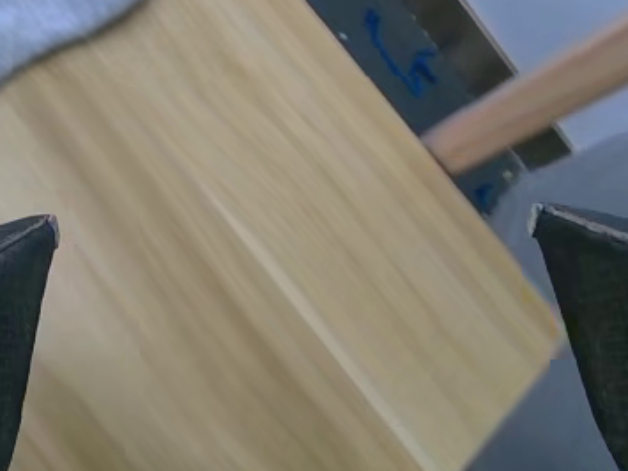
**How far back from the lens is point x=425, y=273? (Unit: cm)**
32

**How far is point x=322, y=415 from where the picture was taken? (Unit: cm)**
27

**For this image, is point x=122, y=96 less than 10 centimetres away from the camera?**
No

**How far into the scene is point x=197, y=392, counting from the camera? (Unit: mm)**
253

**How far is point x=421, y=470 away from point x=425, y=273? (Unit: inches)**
3

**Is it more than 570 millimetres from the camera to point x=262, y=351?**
No

